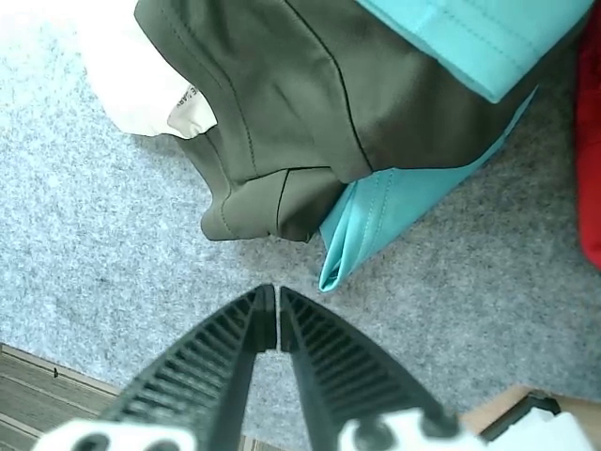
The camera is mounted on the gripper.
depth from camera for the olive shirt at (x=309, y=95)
6.6 in
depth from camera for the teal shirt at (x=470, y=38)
4.9 in
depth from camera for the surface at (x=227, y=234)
8.2 in
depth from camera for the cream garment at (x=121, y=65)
7.8 in
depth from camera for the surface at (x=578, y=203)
7.2 in
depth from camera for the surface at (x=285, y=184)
7.6 in
